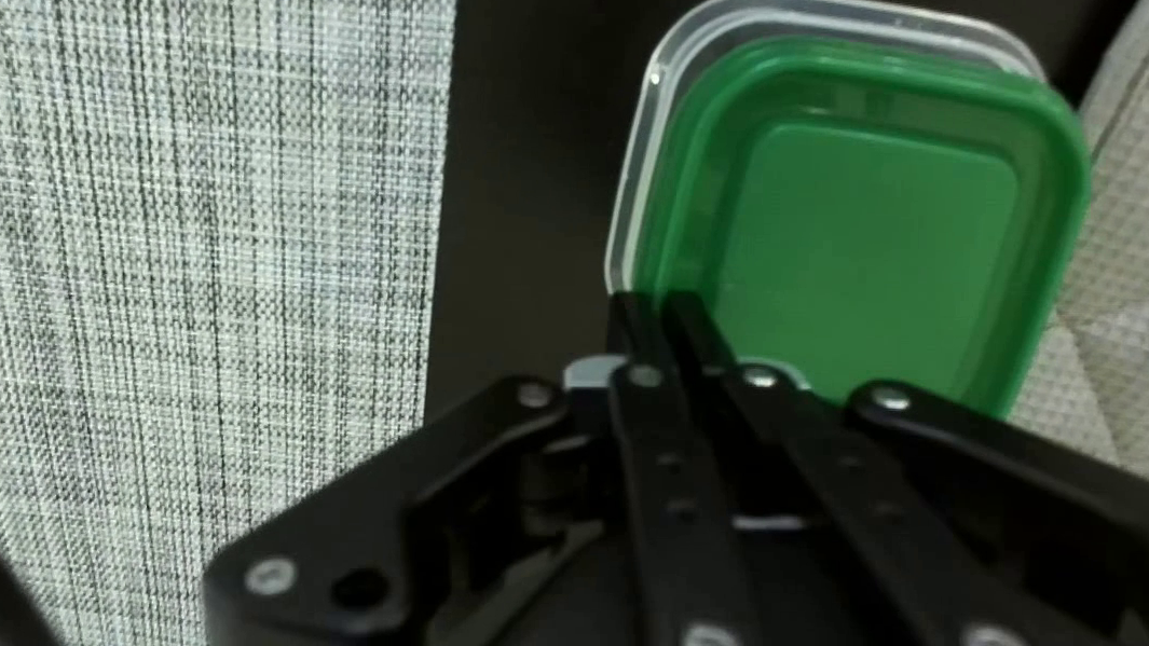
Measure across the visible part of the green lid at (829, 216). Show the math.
True size ≈ 8.7 cm
Endpoints: (653, 177), (1063, 268)
Apparent size = √((1063 − 653)² + (268 − 177)²) = 420 px
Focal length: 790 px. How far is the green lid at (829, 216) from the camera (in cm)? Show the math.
Depth = focal length × true size ÷ apparent size = 790 × 8.7 ÷ 420 = 16.4 cm
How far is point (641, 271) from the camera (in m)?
0.168
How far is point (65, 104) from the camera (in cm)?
21.7
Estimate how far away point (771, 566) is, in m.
0.089
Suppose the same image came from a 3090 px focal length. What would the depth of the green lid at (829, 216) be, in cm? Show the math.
Depth = focal length × true size ÷ apparent size = 3090 × 8.7 ÷ 420 = 64.0 cm
